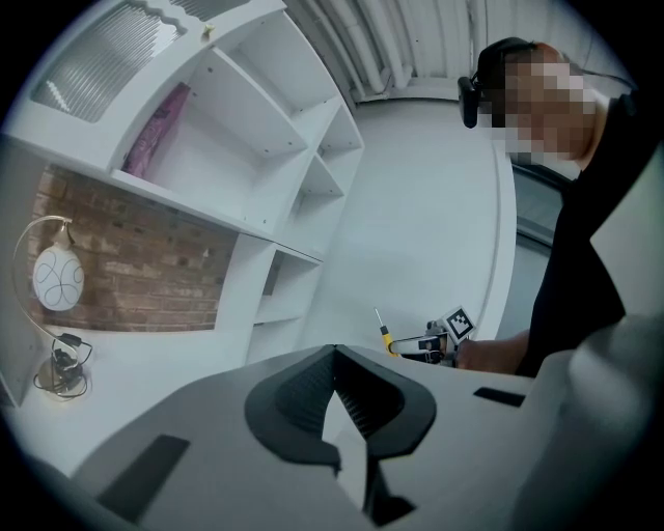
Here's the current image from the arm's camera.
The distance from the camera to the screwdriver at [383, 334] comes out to 32.8 centimeters.
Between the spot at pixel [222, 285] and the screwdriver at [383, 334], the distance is 69.2 centimeters.
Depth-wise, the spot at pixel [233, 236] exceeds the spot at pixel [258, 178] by 10.2 centimeters.
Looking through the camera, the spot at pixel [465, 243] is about 59.7 centimeters away.
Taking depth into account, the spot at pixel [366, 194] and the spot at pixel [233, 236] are 74.8 centimeters apart.
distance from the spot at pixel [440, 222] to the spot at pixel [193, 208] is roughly 91.9 centimeters
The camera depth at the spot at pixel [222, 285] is 62.9 centimeters.
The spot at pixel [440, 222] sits 66.3 centimeters from the camera.
